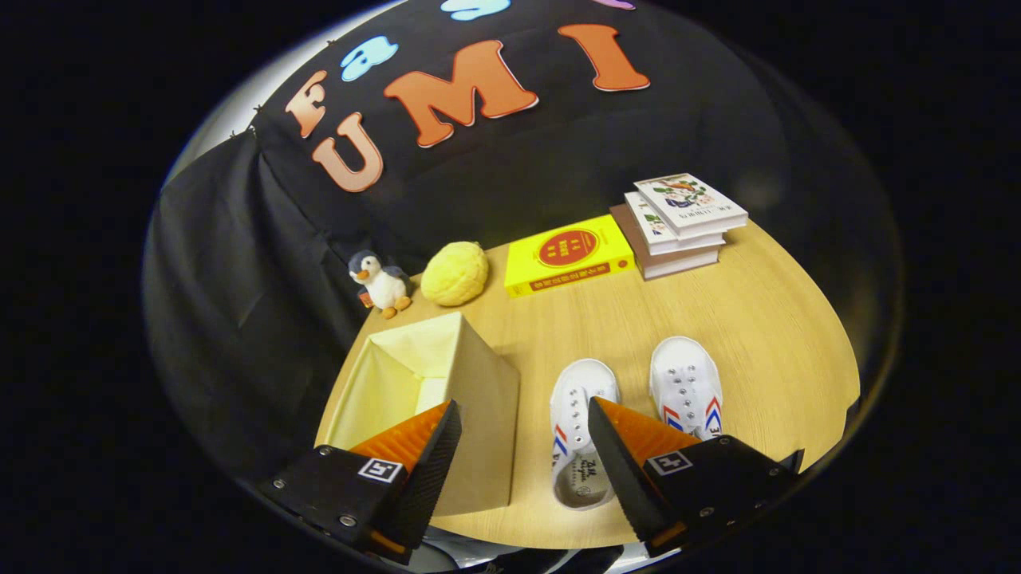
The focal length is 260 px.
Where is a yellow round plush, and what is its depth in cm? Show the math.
Pixel: (455, 273)
Endpoints: (427, 264), (484, 283)
Size in the image = sqrt((484 - 427)^2 + (283 - 264)^2) = 60 px
True size: about 14.0 cm
Depth = focal length * true size / size in the image = 260 * 14.0 / 60 = 60.7 cm
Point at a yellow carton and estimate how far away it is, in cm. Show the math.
Pixel: (579, 252)
Endpoints: (506, 270), (626, 240)
Size in the image = sqrt((626 - 506)^2 + (270 - 240)^2) = 124 px
True size: about 26.6 cm
Depth = focal length * true size / size in the image = 260 * 26.6 / 124 = 55.8 cm
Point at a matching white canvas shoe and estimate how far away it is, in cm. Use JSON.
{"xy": [686, 389], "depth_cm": 22.2}
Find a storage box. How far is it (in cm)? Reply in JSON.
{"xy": [427, 361], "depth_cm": 39.5}
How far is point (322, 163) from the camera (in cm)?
67.3
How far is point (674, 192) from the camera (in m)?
0.46
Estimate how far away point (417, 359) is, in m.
0.39
